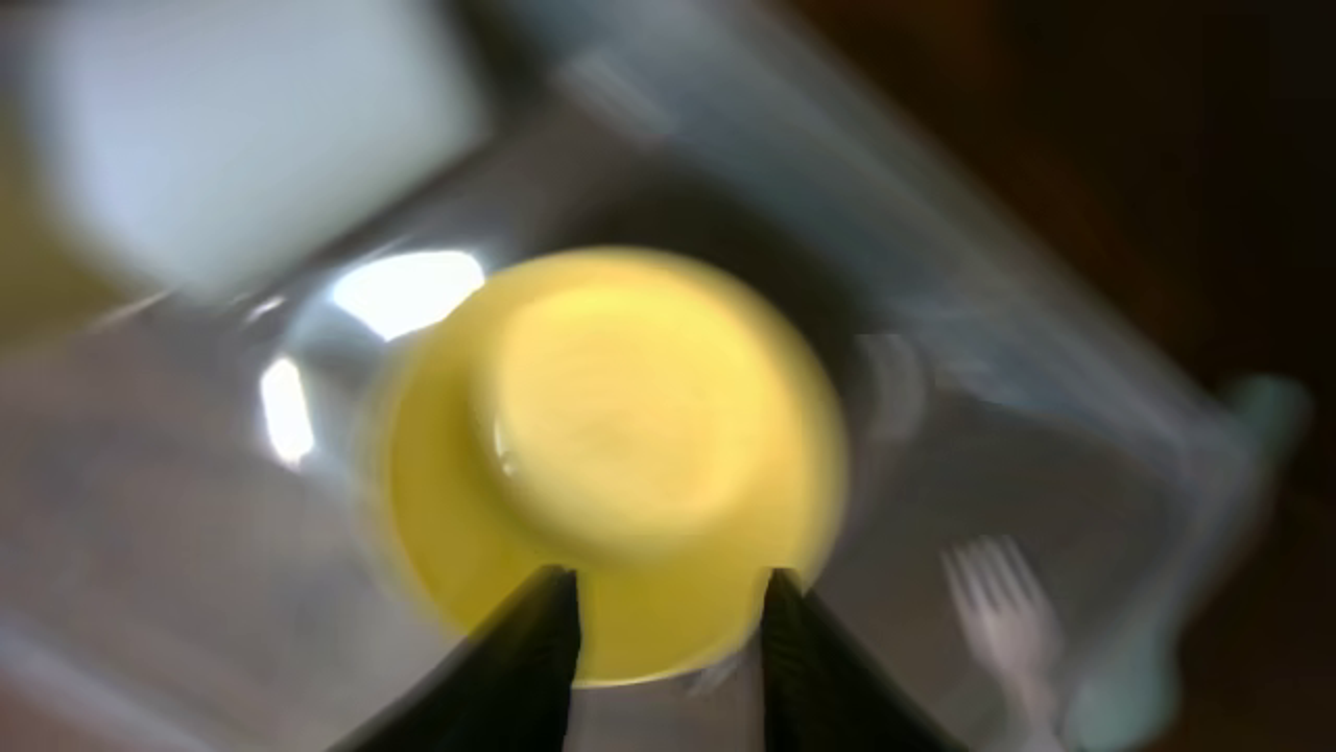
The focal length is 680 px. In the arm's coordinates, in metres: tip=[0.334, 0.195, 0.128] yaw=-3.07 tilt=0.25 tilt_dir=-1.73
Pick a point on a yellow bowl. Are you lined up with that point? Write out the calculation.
Yellow bowl: pixel (614, 437)
Going straight down, the gripper lands at: (641, 416)
Gap right in the picture ≈ -0.009 m
Gap up in the picture ≈ -0.007 m
Picture right, in the arm's axes = (cos(yaw), sin(yaw)) = (cos(-3.07), sin(-3.07)) = (-0.997, -0.072)
Picture up, in the arm's axes = (-sin(yaw), cos(yaw)) = (0.072, -0.997)
Move = gap right × picture right + gap up × picture up = -0.009 × (-0.997, -0.072) + (-0.007) × (0.072, -0.997) = (0.008, 0.008) m
Goal = tip + move = (0.334, 0.195) + (0.008, 0.008) = (0.342, 0.203) m
Length of the move = √(0.008² + 0.008²) = 0.011 m
Lined up (within 0.02 m)? 0.011 < 0.02, so yes
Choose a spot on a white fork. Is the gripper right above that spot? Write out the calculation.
White fork: pixel (1013, 629)
Going straight down, the gripper lands at: (641, 416)
Gap right in the picture ≈ 0.140 m
Gap up in the picture ≈ -0.089 m
Picture right, in the arm's axes = (cos(yaw), sin(yaw)) = (cos(-3.07), sin(-3.07)) = (-0.997, -0.072)
Picture up, in the arm's axes = (-sin(yaw), cos(yaw)) = (0.072, -0.997)
Move = gap right × picture right + gap up × picture up = 0.140 × (-0.997, -0.072) + (-0.089) × (0.072, -0.997) = (-0.146, 0.079) m
Goal = tip + move = (0.334, 0.195) + (-0.146, 0.079) = (0.188, 0.274) m
Length of the move = √((-0.146)² + 0.079²) = 0.166 m
Lined up (within 0.02 m)? 0.166 ≥ 0.02, so no
